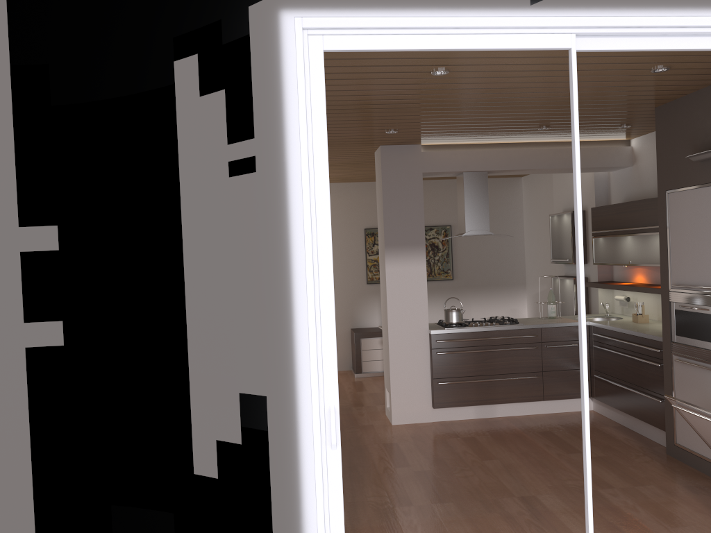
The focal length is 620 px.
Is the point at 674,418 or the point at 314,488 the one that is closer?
the point at 314,488

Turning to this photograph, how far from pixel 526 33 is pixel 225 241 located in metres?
1.48

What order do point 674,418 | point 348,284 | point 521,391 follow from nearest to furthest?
point 674,418 → point 521,391 → point 348,284

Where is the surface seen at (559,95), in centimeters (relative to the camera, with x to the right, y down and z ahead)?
(141, -118, 424)

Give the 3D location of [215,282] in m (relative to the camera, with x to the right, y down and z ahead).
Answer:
(-0.54, 0.06, 2.37)

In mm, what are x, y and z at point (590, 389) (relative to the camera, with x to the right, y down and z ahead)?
(2324, 1218, 6088)

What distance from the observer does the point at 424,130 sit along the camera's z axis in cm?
525

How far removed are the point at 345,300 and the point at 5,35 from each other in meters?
6.80

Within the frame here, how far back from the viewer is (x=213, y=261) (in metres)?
2.37

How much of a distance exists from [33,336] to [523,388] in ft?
15.6

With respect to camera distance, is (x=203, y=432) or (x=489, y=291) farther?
(x=489, y=291)

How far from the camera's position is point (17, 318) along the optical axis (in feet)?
7.54

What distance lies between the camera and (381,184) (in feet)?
19.5

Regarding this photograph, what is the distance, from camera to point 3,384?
230 centimetres

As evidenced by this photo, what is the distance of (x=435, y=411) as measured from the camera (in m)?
6.00

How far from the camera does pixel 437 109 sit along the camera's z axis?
14.8ft

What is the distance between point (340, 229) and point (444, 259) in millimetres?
1581

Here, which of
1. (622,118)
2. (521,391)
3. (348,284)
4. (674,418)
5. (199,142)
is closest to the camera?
(199,142)

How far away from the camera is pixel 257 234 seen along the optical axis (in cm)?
239

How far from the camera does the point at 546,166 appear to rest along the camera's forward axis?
6086 millimetres

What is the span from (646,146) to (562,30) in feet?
12.9

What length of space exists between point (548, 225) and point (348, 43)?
20.9 feet
